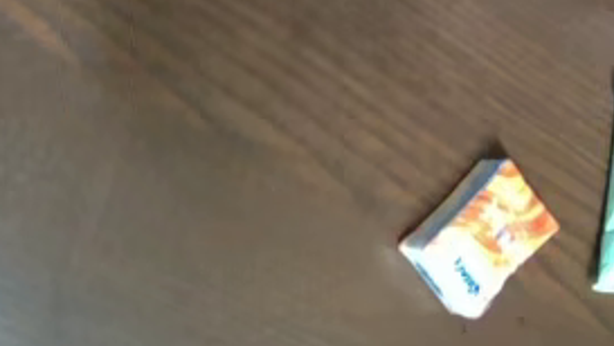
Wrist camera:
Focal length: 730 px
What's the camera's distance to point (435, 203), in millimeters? Maybe 427 millimeters.
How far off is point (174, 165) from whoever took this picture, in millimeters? The camera is 373 millimeters from point (174, 165).
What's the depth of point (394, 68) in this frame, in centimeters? Estimated at 42.2 centimeters.
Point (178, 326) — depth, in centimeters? The depth is 36.9 centimeters.
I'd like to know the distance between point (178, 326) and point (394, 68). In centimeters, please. About 18.5 centimeters.
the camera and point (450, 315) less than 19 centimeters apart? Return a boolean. false
